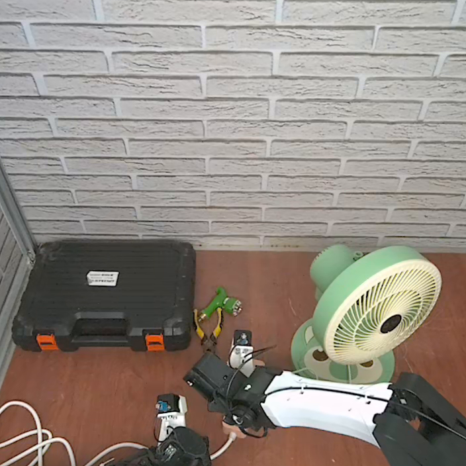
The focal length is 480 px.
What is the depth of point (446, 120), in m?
0.995
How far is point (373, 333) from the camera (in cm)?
80.5
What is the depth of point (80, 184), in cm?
111.9
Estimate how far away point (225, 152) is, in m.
1.051
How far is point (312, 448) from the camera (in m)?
0.909
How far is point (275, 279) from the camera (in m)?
1.173
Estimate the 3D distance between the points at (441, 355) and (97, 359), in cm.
74.2
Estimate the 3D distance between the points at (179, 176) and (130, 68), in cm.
26.0
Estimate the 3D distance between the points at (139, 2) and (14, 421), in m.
0.800
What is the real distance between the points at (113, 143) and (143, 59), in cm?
20.1
